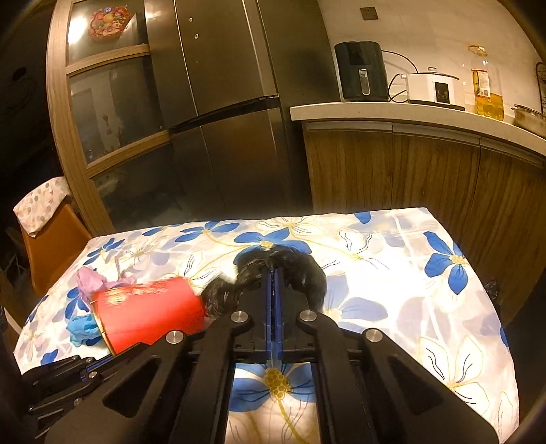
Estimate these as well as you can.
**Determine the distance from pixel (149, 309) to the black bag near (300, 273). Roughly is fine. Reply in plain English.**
That's roughly 0.11 m.

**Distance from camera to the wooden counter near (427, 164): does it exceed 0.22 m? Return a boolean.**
true

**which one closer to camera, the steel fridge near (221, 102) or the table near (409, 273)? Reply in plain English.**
Should be the table.

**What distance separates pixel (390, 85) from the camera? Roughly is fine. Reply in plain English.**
Pixel (390, 85) sits about 0.74 m away.

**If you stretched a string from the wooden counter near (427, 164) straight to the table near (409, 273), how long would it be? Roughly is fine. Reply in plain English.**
I'd say 0.49 m.

